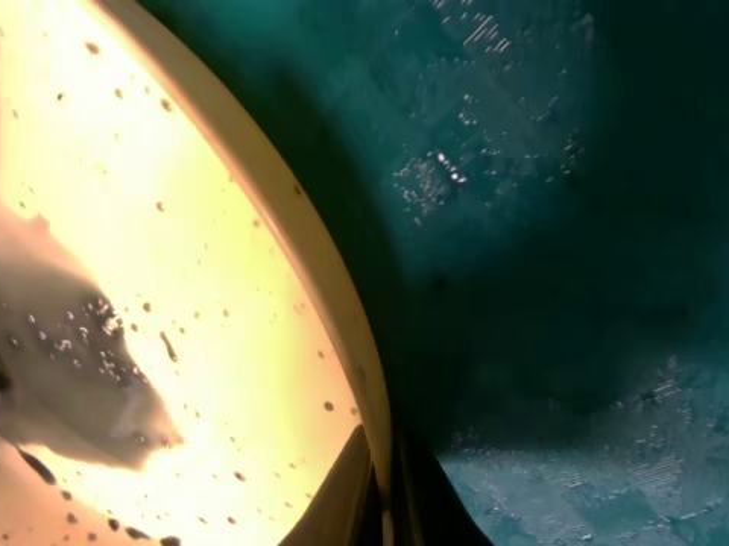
Input: Let me check the distance from the spot at pixel (375,79) to the spot at pixel (596,249). Report lengths in cm.
Output: approx. 4.0 cm
Input: Quick one: depth of the spot at pixel (163,26) (cm)?
Output: approx. 8.2 cm
Input: What depth does the camera see the spot at pixel (422,26) at (cm)?
Output: approx. 6.6 cm
Input: distance the spot at pixel (354,114) and the spot at pixel (422,26)
Report lengths in cm.
Output: approx. 1.6 cm
Input: The spot at pixel (375,79): less than 18 cm from camera? (yes/no)
Output: yes
Input: Could you work out the distance between the spot at pixel (140,343) and the spot at pixel (163,26) (cm)?
Output: approx. 7.1 cm
Input: Of the two, the spot at pixel (354,114) and the spot at pixel (140,343), which one is farther back?
Output: the spot at pixel (140,343)
